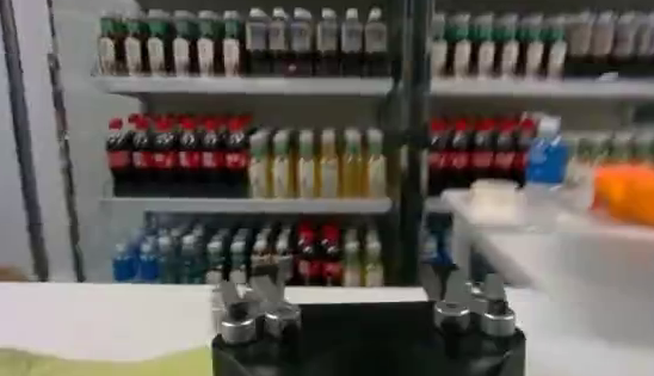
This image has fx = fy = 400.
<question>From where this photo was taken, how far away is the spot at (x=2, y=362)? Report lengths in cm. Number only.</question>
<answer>35.1</answer>
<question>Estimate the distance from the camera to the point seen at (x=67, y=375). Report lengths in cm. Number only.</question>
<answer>33.2</answer>
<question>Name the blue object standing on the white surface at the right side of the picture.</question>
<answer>A blue bottle with a white cap</answer>
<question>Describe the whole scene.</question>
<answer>Shelves stocked with rows of bottled drinks fill the background, including dark bottles with red caps and others with yellow contents. In front of them are white surfaces, with something yellow-green at the lower left and a blurry orange object at the right. A black gripper with metallic parts is visible at the bottom edge.</answer>
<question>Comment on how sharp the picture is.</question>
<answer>Blurry and low in detail</answer>
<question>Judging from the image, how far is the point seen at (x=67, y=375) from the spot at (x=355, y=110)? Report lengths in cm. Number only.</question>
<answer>129.5</answer>
